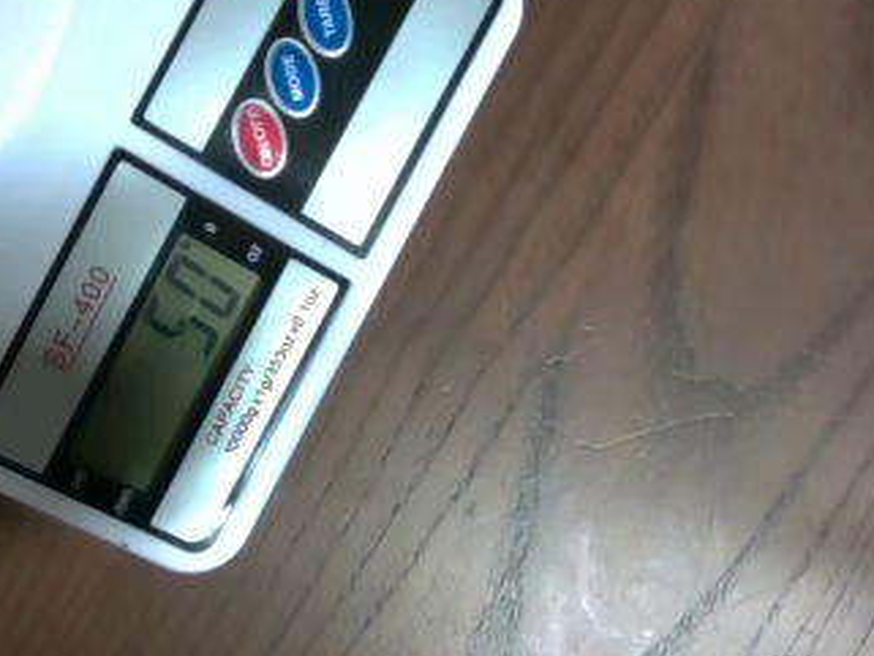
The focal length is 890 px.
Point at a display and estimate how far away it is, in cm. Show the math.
Position in the image: (200, 303)
Opposite edges: (104, 475), (226, 256)
Size in the image = √((226 − 104)² + (475 − 256)²) = 251 px
True size ≈ 5.2 cm
Depth = focal length × true size / size in the image = 890 × 5.2 / 251 = 18.4 cm
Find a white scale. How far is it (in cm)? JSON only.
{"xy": [85, 333], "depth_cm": 18.0}
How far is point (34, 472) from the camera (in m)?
0.181
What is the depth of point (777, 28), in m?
0.216
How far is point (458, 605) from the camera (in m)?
0.217
